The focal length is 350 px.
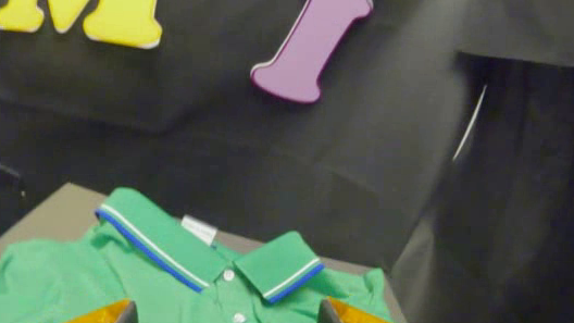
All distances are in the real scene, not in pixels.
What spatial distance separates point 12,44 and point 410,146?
853 mm

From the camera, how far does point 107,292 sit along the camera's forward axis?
0.206 m

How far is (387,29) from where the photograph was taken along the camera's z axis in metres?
0.631

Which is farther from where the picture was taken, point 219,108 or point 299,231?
point 299,231

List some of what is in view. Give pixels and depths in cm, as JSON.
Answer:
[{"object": "bench", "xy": [53, 209], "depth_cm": 29.3}]

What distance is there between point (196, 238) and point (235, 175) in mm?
424

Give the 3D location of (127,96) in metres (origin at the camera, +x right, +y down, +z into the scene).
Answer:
(-0.295, -0.144, 0.600)

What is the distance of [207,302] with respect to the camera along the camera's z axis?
0.238m

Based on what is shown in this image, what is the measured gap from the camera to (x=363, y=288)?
1.104ft

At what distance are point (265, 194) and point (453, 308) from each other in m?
0.464

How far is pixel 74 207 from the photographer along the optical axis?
310 millimetres

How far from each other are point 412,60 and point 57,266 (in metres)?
0.690

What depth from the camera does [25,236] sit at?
240mm

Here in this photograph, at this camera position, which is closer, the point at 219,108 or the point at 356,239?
the point at 219,108

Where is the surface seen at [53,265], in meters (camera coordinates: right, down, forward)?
(-0.170, 0.090, 0.206)

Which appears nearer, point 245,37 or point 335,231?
point 245,37

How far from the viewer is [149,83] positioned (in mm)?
600

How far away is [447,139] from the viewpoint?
687mm
